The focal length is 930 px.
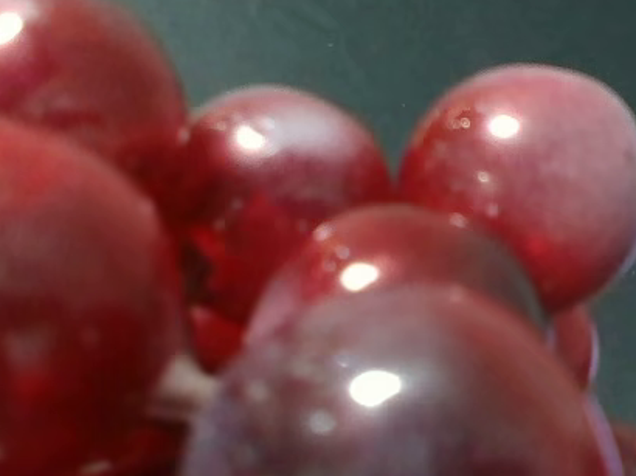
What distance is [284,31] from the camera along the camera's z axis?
0.439m

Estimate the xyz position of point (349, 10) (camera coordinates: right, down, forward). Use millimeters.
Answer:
(15, -108, 445)

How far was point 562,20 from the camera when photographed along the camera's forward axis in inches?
16.96

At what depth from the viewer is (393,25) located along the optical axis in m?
0.437

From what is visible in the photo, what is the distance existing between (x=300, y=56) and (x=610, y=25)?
144 mm

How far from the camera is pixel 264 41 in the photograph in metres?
0.437

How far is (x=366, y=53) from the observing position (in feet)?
1.404

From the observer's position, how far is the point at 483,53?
0.423 m

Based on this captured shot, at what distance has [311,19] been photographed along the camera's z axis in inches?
17.41

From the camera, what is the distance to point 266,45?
17.11 inches

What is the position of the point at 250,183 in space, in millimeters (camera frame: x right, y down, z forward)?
(-6, -5, 90)

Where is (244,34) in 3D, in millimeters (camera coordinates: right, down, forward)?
(-34, -95, 440)

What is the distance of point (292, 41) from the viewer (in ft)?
1.428
